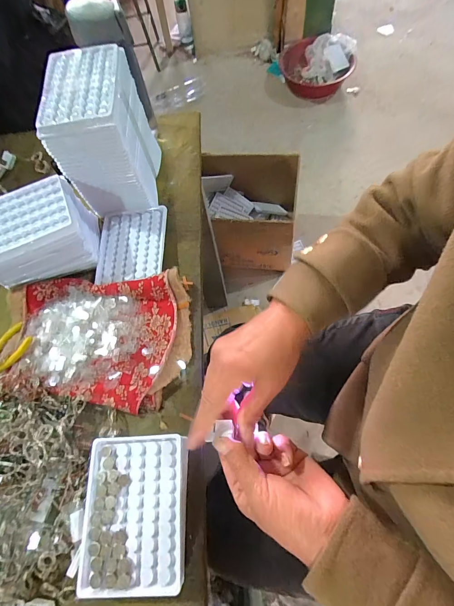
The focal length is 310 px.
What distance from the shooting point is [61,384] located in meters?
0.360

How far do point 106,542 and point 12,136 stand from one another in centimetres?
66.7

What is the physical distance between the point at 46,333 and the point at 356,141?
1.605 m

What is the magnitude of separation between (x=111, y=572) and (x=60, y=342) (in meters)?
0.240

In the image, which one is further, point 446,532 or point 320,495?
point 320,495

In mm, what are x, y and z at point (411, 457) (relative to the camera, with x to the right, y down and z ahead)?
(125, 105, 211)

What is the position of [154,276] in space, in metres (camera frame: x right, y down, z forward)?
(-0.094, -0.034, 0.400)

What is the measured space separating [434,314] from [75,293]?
0.391m

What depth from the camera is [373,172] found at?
142.1cm

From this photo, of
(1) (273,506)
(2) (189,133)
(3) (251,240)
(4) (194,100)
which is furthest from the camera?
(4) (194,100)

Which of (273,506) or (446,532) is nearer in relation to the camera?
(446,532)

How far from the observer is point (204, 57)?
167.4 centimetres

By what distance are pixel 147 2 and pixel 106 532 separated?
7.096 feet

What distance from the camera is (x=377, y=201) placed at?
0.318 m

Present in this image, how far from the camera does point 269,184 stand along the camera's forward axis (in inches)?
44.44

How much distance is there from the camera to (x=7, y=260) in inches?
14.52

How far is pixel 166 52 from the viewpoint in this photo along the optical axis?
1.852 metres

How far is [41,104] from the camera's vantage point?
0.336 metres

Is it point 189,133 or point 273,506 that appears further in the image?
point 189,133

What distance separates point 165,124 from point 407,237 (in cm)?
44.4

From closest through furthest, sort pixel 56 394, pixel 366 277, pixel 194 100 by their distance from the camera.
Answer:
1. pixel 366 277
2. pixel 56 394
3. pixel 194 100

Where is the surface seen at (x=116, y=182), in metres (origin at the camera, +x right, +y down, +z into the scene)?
(-0.146, -0.159, 0.409)

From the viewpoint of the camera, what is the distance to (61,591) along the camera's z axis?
300mm
